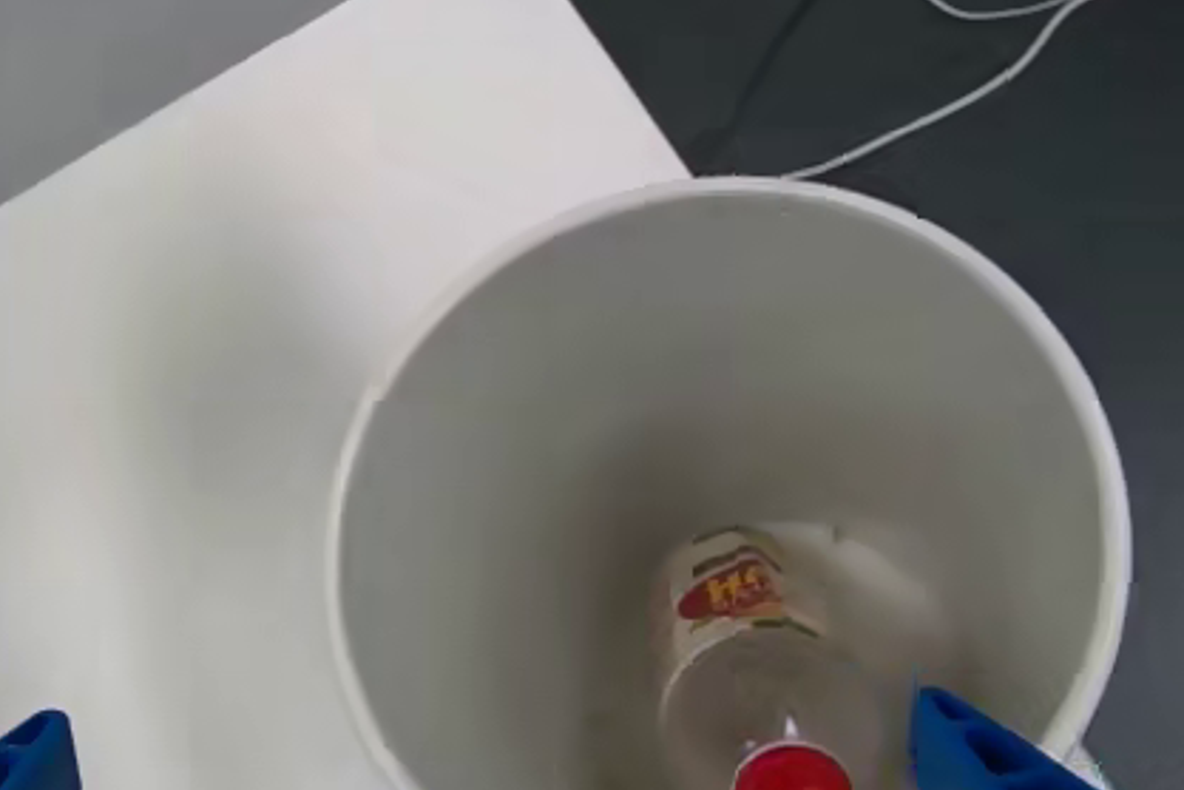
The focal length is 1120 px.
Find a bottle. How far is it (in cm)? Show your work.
Pixel: (756, 720)
Opposite edges: (659, 714), (878, 709)
Span in pixels = √((878 - 659)² + (714 - 709)²) = 219 px
Actual span ≈ 6.5 cm
Distance = focal length · actual span / span in pixels = 1120 · 6.5 / 219 = 33.2 cm
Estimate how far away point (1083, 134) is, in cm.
136.9
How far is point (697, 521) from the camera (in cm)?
50.0
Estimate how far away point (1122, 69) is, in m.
1.393
